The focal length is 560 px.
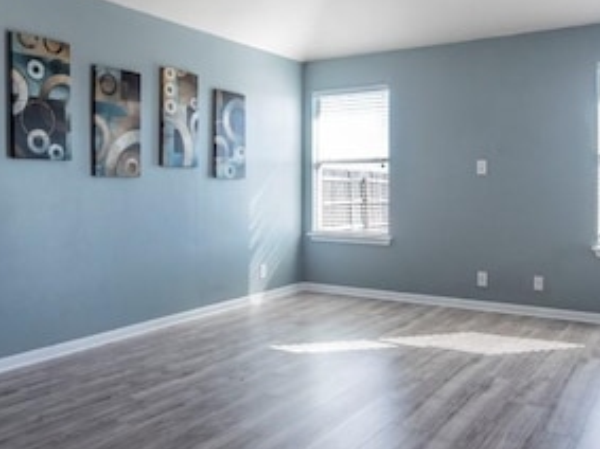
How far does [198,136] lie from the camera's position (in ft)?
16.6

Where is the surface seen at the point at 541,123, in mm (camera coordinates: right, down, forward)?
(2195, -916, 4922)

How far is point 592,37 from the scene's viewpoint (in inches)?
183

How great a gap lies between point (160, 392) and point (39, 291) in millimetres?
1279

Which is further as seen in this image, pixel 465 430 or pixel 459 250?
pixel 459 250

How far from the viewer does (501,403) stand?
3.02 m

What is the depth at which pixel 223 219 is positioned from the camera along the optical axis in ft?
17.7

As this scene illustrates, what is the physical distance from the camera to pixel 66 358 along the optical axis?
402cm

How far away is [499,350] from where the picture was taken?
13.1ft

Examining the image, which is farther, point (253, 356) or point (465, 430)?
point (253, 356)

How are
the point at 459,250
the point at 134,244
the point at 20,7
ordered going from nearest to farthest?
the point at 20,7
the point at 134,244
the point at 459,250

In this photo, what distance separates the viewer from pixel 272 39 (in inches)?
220

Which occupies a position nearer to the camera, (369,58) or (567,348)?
(567,348)

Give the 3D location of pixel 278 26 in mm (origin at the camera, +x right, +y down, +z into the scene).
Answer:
(-193, -1926, 5360)

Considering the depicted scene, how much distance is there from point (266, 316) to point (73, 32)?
9.18 ft

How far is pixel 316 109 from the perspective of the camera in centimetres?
633

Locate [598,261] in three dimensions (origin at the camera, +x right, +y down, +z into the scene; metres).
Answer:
(2.58, 0.31, 4.72)

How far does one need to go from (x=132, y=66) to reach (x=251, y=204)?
1.83m

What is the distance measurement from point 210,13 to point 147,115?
1059mm

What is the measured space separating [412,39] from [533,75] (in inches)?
48.1

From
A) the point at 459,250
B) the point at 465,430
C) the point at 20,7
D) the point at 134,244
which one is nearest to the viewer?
the point at 465,430

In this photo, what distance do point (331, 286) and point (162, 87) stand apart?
2841 millimetres

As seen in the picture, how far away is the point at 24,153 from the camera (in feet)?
12.5
